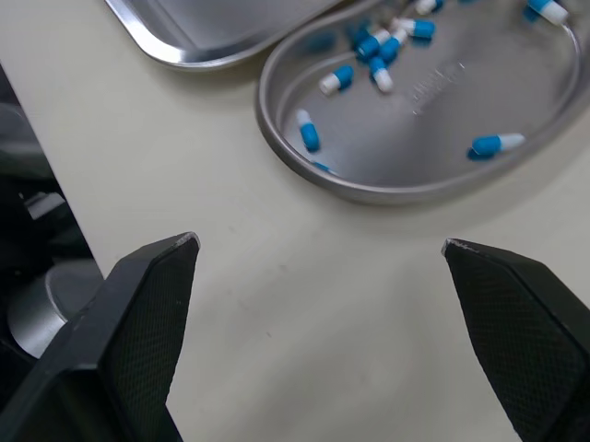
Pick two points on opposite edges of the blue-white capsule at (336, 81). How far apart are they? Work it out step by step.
Actual size ~ 2.0 cm
Edge pixels: (321, 91), (353, 71)
Apparent size = sqrt((353 - 321)**2 + (91 - 71)**2) = 38 px
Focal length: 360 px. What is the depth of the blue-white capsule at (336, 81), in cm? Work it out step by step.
Distance from the camera = focal length * actual size / apparent size = 360 * 2.0 / 38 = 18.9 cm
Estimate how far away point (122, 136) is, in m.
0.20
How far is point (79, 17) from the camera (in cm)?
24.5
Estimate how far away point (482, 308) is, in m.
0.08
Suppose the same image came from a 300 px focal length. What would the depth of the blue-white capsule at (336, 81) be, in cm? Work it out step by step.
Distance from the camera = focal length * actual size / apparent size = 300 * 2.0 / 38 = 15.8 cm
